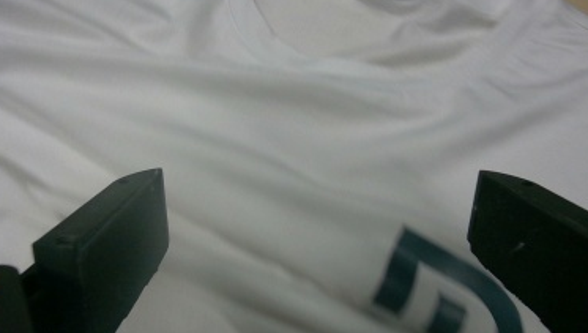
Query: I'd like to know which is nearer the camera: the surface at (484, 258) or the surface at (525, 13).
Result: The surface at (484, 258) is in front.
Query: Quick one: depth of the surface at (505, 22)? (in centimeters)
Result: The camera is 20.0 cm from the surface at (505, 22).
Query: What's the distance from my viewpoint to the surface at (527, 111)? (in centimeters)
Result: Around 17.8 cm.
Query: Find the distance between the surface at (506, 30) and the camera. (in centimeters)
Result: It's about 19.8 cm away.
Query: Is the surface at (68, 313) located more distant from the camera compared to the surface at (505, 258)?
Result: no
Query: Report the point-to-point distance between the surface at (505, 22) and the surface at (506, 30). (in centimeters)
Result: Approximately 0.6 cm.
